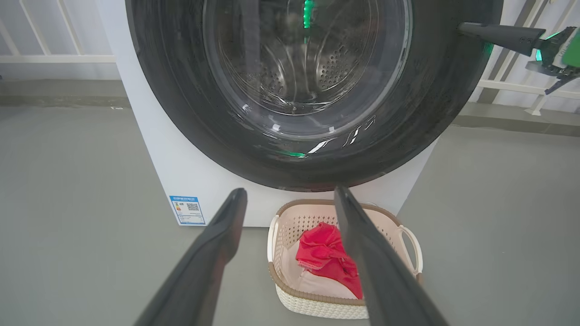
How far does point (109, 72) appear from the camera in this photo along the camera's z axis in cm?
117.7

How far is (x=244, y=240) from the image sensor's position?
1.884 ft

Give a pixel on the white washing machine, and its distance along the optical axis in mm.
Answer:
[159, 149], 443 mm

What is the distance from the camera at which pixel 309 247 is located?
0.377 meters

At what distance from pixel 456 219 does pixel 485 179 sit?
0.961 ft

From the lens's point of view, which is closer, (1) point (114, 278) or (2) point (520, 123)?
(1) point (114, 278)

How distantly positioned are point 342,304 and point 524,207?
0.791 meters

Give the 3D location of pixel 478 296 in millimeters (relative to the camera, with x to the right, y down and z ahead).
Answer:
(423, 313, 480)

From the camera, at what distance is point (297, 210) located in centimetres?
52.5

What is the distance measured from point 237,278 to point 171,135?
0.343m

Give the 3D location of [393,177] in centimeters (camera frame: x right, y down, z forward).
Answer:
(22.8, 4.5, 49.0)

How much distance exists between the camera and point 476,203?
28.21 inches

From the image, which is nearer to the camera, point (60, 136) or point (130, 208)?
point (130, 208)

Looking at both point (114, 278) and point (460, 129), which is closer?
point (114, 278)

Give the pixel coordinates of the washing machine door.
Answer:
(430, 90)

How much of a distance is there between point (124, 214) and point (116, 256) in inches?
5.38

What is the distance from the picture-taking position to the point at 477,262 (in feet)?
1.800

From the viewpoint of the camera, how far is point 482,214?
67.7cm

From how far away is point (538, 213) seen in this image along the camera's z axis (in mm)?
687
